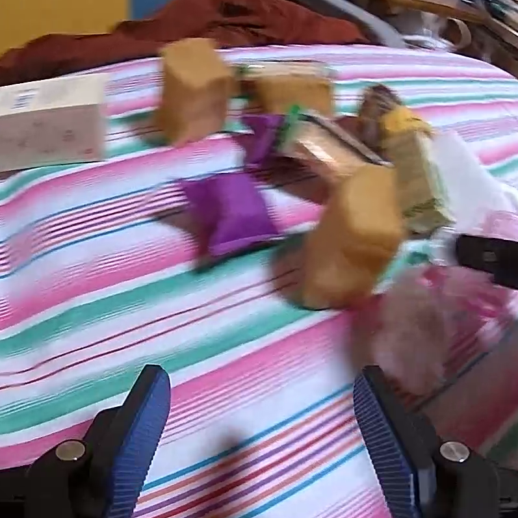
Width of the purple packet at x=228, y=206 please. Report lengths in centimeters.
3.9 cm
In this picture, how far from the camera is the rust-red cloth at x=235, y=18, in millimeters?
572 mm
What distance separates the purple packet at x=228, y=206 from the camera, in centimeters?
21.6 cm
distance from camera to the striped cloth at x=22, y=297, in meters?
0.202 m
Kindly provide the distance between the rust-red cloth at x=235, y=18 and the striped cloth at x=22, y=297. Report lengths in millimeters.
574 mm
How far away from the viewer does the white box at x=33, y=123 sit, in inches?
9.3 in
